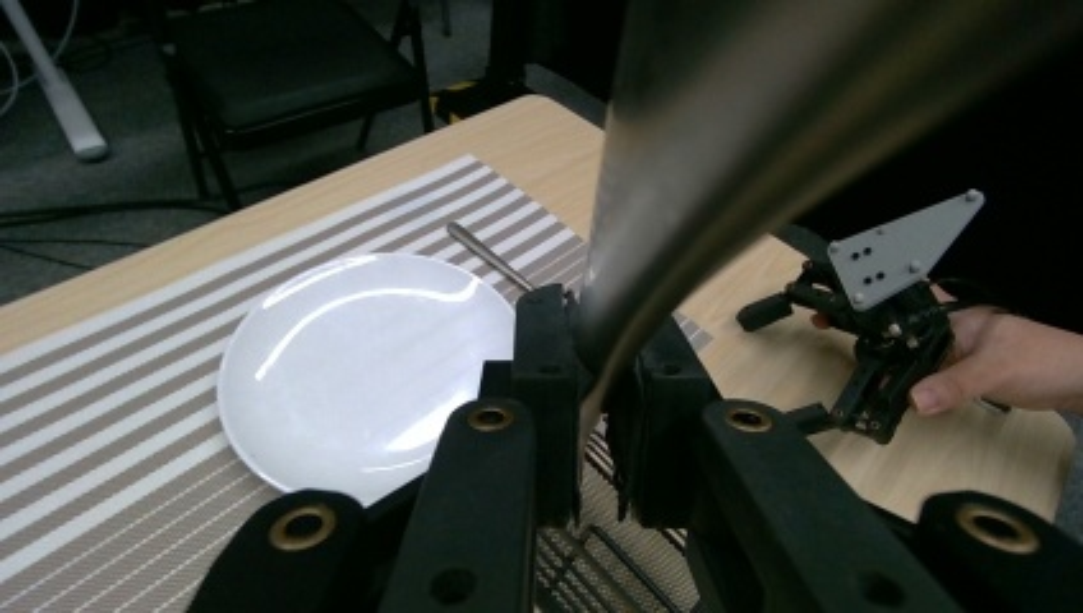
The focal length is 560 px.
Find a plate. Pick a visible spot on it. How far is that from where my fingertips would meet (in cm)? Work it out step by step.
Where the fingertips would meet: at (588, 343), depth: about 11.4 cm
Plate: at (358, 351), depth: about 38.5 cm
Forward = object depth - fingertip depth = 38.5 - 11.4 = 27.1 cm
Right of the fingertips: about -13.7 cm
Down from the fingertips: about 2.3 cm
Straight-line distance = sqrt(forward^2 + right^2 + down^2) = sqrt(27.1^2 + (-13.7)^2 + 2.3^2) = 30.5 cm
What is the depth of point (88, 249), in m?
1.228
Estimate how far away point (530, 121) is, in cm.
60.6
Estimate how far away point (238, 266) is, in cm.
42.8
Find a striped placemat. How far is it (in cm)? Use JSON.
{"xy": [128, 489], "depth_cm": 31.3}
